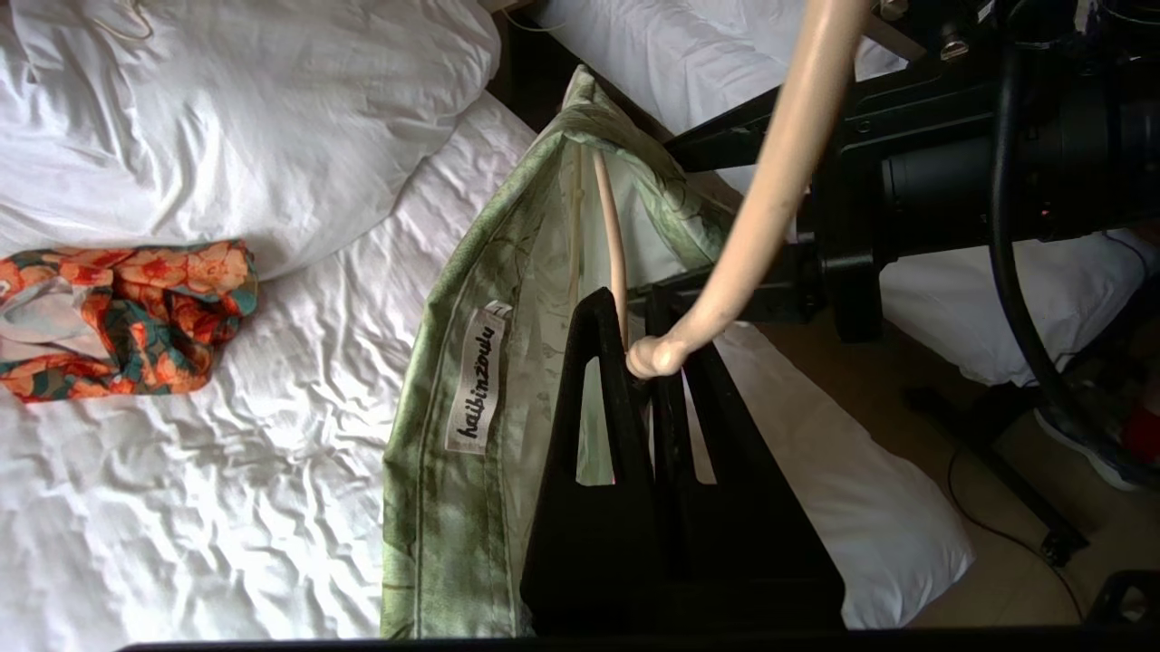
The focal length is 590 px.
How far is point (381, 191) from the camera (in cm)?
105.6
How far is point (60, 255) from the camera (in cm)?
88.1
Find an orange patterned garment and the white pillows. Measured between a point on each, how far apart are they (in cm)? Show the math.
Orange patterned garment: pixel (127, 313), depth ≈ 85.2 cm
White pillows: pixel (227, 110), depth ≈ 87.6 cm
Gap across the image ≈ 33.5 cm
Depth gap = 87.6 − 85.2 = 2.4 cm
Straight-line distance = √(gap across the image² + depth gap²) = √(33.5² + 2.4²) = 33.6 cm
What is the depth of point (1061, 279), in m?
1.08
